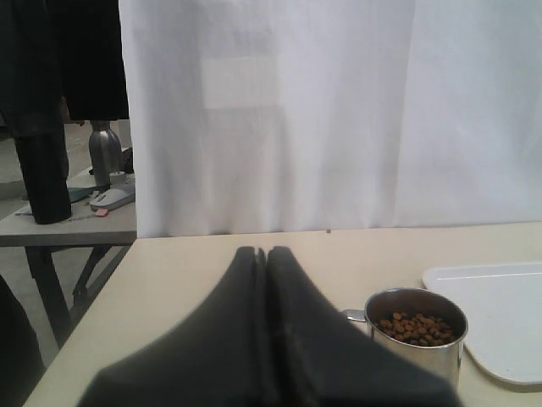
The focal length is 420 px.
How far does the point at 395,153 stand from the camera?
65.4cm

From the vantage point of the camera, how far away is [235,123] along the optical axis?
0.637 meters

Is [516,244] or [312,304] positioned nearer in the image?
[312,304]

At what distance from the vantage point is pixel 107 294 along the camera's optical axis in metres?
0.547

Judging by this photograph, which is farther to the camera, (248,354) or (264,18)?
(264,18)

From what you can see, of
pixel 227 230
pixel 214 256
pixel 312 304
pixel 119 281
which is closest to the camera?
pixel 312 304

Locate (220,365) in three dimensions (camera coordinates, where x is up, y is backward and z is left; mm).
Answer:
(-25, -59, 7)

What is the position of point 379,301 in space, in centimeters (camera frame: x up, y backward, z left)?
(-10.9, -39.2, -10.3)

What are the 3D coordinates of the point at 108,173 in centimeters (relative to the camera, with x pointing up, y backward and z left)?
(2.9, -107.7, 41.3)

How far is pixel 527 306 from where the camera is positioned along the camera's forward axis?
1.569 ft

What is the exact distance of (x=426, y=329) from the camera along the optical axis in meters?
0.367

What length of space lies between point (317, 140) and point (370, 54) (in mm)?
144

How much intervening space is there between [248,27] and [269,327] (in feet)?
1.820

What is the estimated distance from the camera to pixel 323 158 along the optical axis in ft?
2.148

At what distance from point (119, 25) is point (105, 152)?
1.639 ft

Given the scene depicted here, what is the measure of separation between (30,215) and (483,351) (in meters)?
0.921

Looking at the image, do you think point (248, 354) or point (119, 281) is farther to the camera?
point (119, 281)

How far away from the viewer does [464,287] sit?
520mm

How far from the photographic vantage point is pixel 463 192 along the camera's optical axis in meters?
0.678

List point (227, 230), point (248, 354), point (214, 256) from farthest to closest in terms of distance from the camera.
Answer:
point (227, 230)
point (214, 256)
point (248, 354)

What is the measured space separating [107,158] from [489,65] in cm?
86.9

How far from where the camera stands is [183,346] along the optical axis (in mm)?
65

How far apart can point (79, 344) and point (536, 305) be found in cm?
51.1
